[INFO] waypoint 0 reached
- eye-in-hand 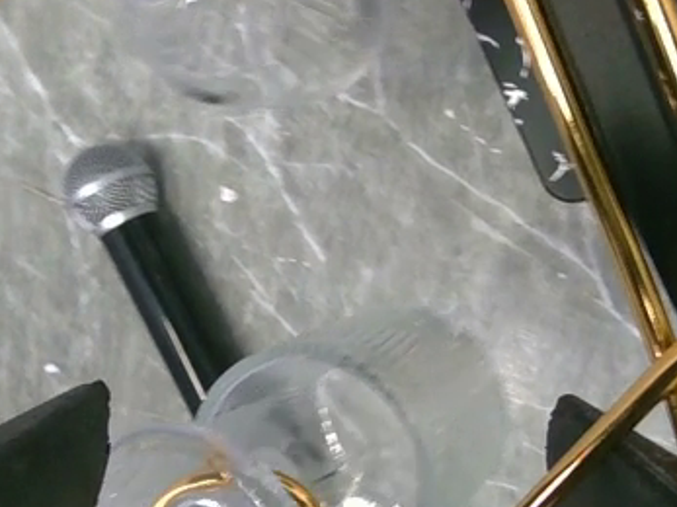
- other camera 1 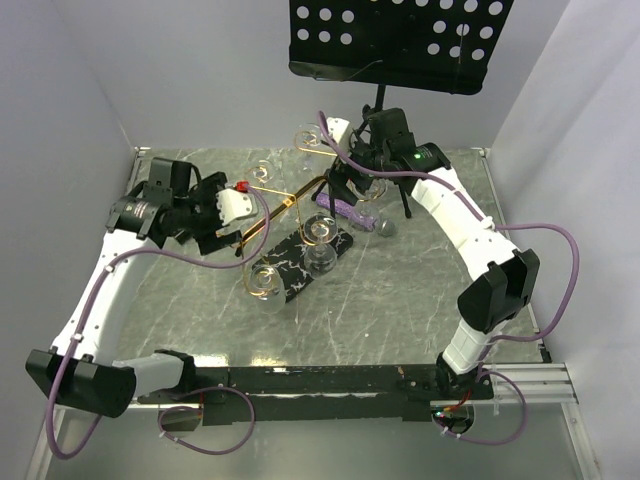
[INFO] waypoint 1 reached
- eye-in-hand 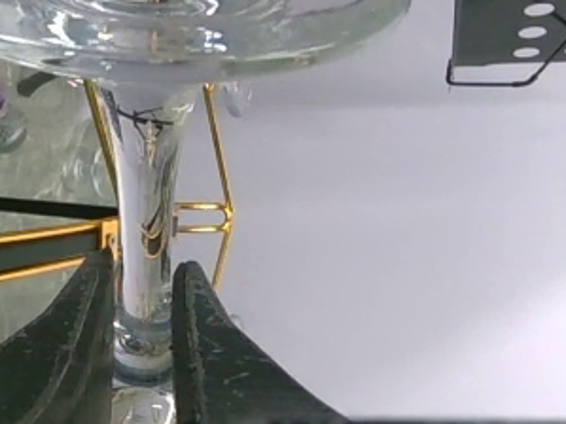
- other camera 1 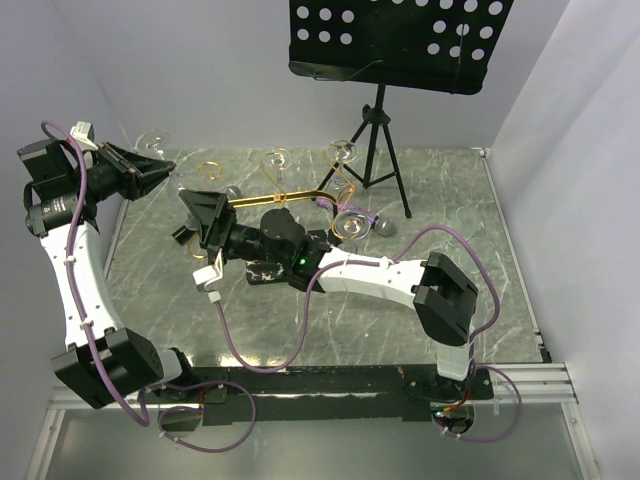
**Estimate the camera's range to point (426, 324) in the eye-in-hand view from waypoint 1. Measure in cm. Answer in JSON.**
{"value_cm": 99.8}

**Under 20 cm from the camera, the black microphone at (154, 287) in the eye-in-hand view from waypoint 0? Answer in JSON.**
{"value": false}

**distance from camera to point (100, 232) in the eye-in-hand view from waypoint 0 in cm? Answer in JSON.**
{"value_cm": 42.7}

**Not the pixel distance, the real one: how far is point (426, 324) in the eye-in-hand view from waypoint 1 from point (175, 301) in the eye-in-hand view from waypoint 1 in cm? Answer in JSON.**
{"value_cm": 91.5}

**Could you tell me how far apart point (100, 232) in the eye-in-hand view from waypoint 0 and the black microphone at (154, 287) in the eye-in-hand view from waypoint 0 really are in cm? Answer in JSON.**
{"value_cm": 4.3}

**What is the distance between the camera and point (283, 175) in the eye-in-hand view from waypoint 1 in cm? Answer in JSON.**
{"value_cm": 102.8}

